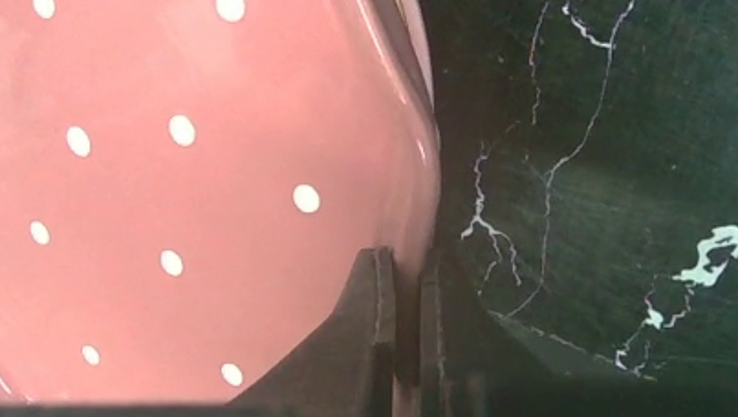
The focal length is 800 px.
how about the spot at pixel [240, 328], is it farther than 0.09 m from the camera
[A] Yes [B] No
[A] Yes
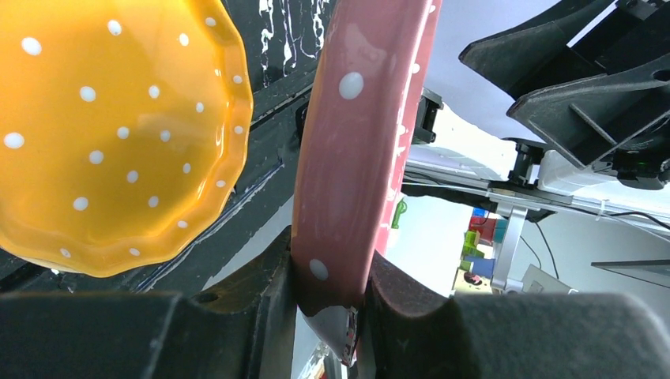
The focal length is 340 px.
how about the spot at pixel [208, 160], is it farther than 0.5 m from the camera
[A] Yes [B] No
[B] No
